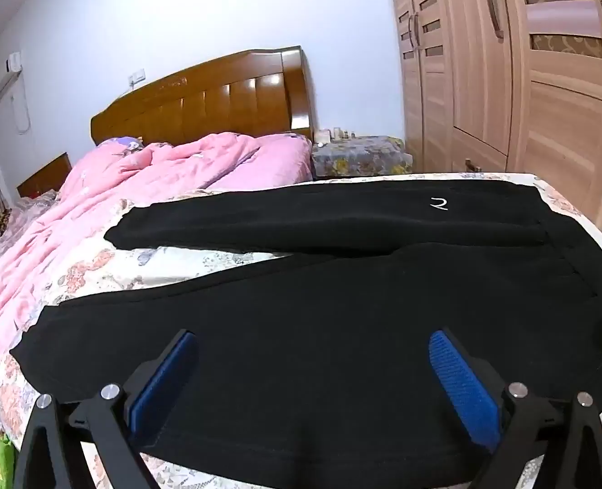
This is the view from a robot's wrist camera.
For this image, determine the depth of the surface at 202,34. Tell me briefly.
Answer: Close to 149.4 centimetres.
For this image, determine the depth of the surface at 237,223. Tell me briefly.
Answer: Close to 44.1 centimetres.
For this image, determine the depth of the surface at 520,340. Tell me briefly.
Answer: Close to 19.4 centimetres.
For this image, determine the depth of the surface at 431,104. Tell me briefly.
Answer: Close to 117.0 centimetres.
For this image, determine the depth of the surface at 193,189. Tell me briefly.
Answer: Close to 99.2 centimetres.
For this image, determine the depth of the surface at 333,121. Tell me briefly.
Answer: Close to 182.4 centimetres.
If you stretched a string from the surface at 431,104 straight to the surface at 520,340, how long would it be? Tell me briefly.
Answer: Estimated: 134.1 centimetres.
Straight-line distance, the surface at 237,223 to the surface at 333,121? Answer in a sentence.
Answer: That's roughly 164.5 centimetres.
